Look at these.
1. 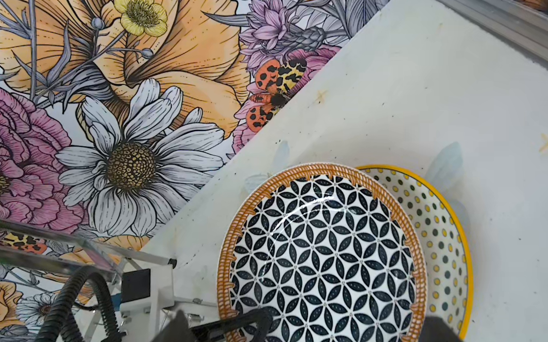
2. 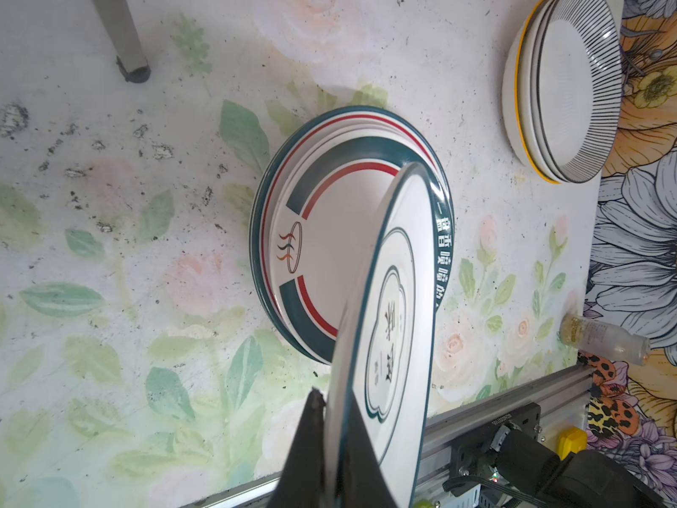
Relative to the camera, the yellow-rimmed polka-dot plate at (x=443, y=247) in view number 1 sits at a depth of 10.6 inches.
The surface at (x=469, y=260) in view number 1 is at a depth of 9.3 inches.
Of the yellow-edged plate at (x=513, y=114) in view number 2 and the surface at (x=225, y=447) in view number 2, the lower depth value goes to the surface at (x=225, y=447) in view number 2.
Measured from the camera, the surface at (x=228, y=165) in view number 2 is 8.0 inches away.
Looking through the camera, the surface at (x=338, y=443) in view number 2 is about 2.8 inches away.
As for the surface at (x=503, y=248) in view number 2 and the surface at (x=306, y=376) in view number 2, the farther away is the surface at (x=503, y=248) in view number 2.
